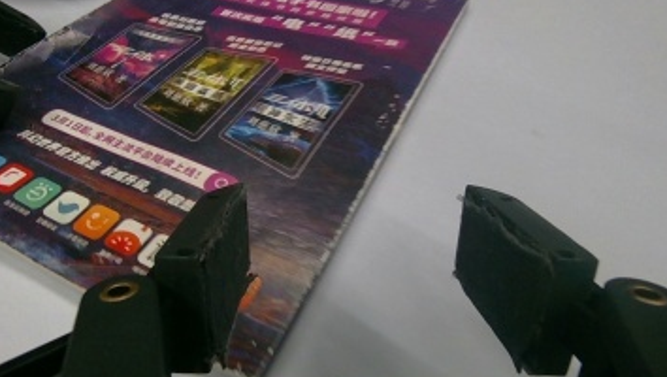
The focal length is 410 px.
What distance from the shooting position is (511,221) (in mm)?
82

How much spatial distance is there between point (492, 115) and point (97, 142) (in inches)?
7.10

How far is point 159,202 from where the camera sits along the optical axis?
0.490ft

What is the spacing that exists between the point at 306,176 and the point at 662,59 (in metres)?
0.227

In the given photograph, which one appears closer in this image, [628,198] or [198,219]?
[198,219]

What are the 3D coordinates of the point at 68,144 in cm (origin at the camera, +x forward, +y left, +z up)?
(16.8, 11.1, 1.9)

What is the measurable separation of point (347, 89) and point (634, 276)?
0.138 m

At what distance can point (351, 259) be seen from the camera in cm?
14.5

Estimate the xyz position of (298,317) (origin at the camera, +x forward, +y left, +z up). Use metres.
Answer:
(0.130, 0.011, -0.041)

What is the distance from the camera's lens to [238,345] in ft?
0.388

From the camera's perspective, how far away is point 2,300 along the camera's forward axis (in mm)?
129

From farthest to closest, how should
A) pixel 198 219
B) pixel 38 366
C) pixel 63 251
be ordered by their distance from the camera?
pixel 63 251, pixel 198 219, pixel 38 366

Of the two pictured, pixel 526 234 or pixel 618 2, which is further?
pixel 618 2

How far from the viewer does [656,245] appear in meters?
0.156

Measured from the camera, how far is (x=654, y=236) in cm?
15.9

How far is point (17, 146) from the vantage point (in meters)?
0.166

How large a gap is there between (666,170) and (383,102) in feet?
0.415

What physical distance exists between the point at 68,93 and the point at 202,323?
0.170 metres

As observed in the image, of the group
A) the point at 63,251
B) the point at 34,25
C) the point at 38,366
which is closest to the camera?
the point at 38,366

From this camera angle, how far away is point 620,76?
0.231 metres

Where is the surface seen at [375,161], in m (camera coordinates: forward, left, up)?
(0.170, -0.017, 0.011)

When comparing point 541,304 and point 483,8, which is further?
point 483,8

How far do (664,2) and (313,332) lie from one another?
0.335 meters
